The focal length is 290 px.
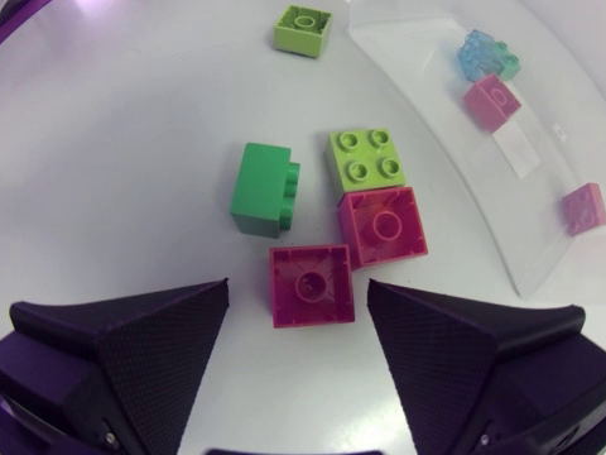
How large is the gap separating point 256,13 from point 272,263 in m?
0.199

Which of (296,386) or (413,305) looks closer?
(413,305)

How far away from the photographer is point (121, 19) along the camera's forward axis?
179 mm

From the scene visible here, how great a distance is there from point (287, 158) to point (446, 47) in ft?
0.626

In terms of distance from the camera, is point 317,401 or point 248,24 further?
point 248,24

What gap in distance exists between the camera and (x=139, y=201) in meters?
0.136

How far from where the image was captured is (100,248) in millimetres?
128

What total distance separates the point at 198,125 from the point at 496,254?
0.190 metres

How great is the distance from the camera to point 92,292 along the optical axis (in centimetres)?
12.2

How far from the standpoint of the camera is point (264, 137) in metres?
0.150

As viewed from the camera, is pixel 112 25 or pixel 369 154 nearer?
pixel 369 154

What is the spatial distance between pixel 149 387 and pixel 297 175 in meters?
0.093

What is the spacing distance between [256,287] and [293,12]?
179 millimetres

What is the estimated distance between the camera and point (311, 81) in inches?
6.39

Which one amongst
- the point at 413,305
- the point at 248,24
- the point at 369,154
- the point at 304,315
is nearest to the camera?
the point at 413,305

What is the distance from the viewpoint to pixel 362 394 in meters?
0.119

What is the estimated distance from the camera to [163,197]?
5.43 inches

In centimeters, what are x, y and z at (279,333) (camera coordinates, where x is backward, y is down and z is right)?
(-12.5, 4.8, -1.1)

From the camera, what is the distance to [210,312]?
0.314 feet

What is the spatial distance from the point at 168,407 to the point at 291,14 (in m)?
0.220

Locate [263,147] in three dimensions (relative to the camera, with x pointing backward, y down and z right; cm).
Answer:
(-11.4, -3.3, -1.6)

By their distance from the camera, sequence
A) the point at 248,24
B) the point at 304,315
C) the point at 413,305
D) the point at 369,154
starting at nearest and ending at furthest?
the point at 413,305
the point at 304,315
the point at 369,154
the point at 248,24

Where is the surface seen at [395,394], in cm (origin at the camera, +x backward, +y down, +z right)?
(-12.0, 8.3, 4.6)
